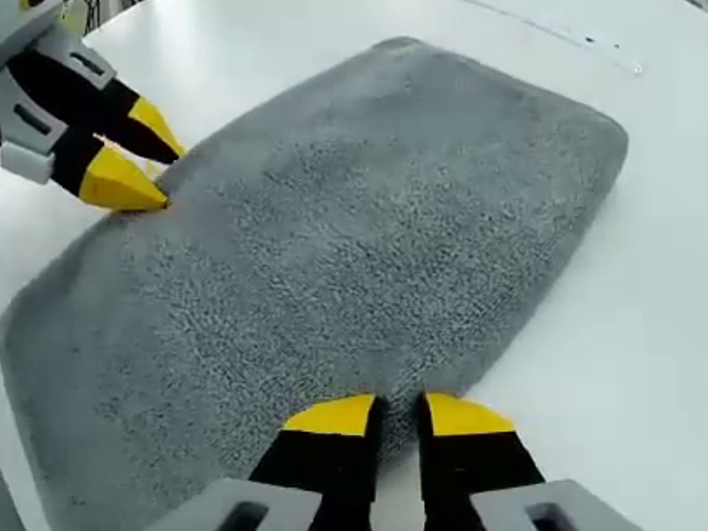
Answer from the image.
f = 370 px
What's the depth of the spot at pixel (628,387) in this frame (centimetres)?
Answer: 12.2 cm
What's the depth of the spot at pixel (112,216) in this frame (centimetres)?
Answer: 17.7 cm
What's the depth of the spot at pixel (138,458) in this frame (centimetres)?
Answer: 11.6 cm
